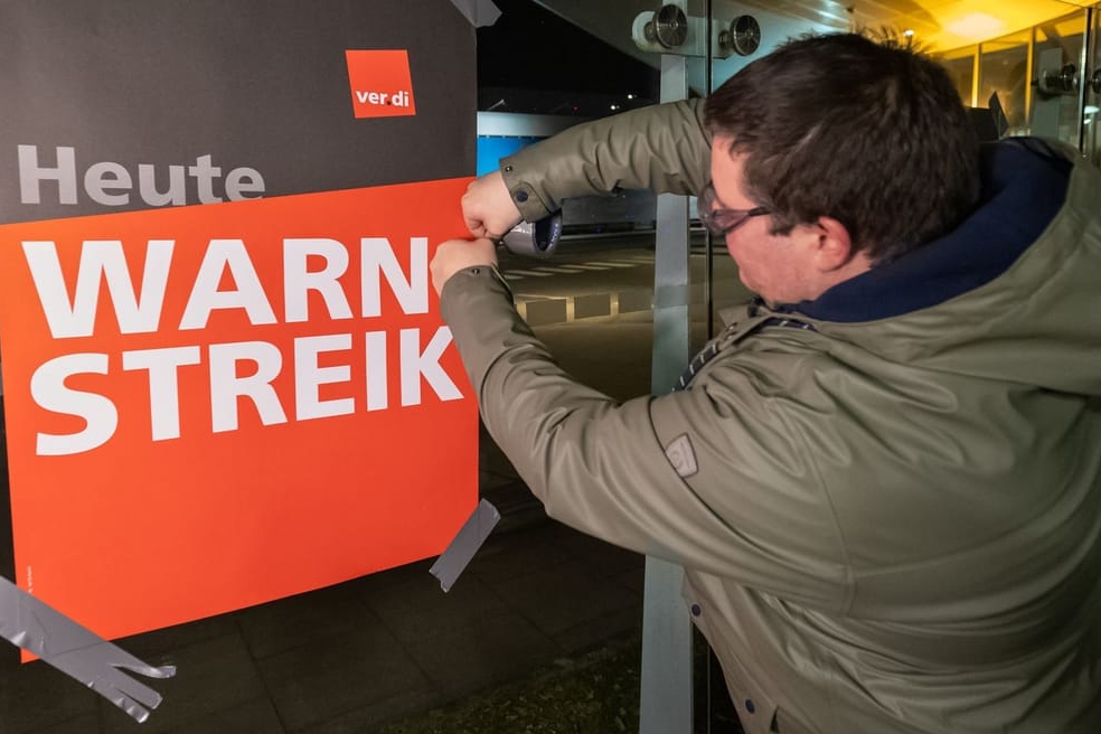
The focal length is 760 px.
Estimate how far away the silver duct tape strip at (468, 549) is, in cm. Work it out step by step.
Endpoints: (495, 505), (438, 582)
True size ≈ 21.2 cm
Size in the image = √((495 - 438)² + (582 - 505)²) = 96 px
Distance from the camera = focal length · true size / size in the image = 760 · 21.2 / 96 = 167.8 cm
